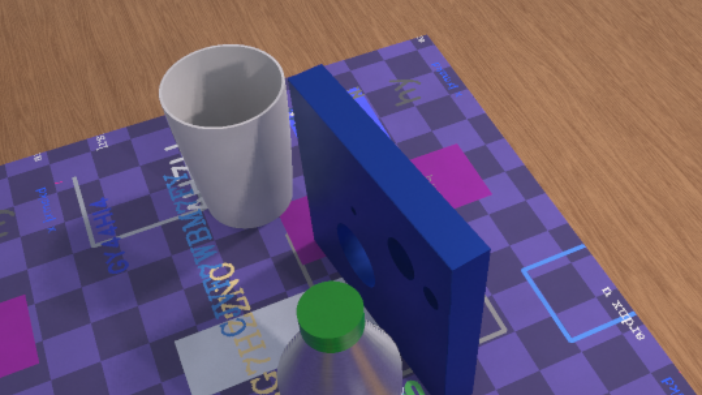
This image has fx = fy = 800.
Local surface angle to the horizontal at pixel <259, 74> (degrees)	88
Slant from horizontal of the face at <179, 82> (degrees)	88
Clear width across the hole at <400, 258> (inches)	1.1
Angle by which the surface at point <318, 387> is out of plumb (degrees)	26
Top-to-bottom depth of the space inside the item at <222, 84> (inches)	4.5
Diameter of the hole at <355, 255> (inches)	1.9
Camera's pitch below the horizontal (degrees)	50
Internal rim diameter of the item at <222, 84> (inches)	3.2
